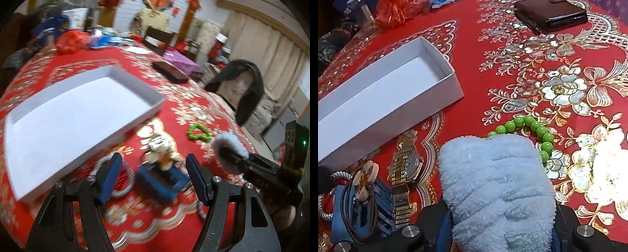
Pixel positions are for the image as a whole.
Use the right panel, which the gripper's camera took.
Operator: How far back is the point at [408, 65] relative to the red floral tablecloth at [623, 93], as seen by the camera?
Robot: That's about 21.9 cm.
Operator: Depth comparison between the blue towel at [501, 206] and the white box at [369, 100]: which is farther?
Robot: The white box.
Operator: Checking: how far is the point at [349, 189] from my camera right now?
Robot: 19.0 cm.
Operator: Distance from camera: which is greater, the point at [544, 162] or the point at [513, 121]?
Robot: The point at [513, 121], by depth.
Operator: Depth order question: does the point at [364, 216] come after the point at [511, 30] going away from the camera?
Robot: No.
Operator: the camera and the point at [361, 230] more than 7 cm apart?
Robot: Yes.
